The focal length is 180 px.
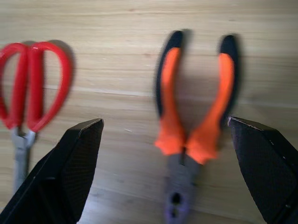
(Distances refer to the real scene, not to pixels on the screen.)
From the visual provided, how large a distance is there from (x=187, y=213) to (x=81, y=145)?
0.106m

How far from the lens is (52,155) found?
6.3 cm

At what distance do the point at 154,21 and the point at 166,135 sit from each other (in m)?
0.098

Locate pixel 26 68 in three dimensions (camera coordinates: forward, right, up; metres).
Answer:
(0.177, -0.117, 0.043)

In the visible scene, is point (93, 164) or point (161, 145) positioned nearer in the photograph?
point (93, 164)

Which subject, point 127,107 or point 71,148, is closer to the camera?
point 71,148

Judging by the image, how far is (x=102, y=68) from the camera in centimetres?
16.5

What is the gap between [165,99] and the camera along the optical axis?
5.32 inches

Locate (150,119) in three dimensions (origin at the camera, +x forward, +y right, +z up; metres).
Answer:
(0.150, 0.003, -0.006)

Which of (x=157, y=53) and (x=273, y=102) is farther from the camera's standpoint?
(x=157, y=53)

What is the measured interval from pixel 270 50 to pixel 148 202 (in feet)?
0.482

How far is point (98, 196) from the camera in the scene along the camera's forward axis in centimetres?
15.7

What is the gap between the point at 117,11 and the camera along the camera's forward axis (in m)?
0.166

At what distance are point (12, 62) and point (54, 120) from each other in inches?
3.14

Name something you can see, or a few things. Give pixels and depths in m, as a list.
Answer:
- orange-and-black pliers [173, 132]: 0.132 m

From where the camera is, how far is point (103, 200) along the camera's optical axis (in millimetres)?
156

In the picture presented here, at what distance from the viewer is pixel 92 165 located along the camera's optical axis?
85 mm

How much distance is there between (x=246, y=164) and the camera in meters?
0.084
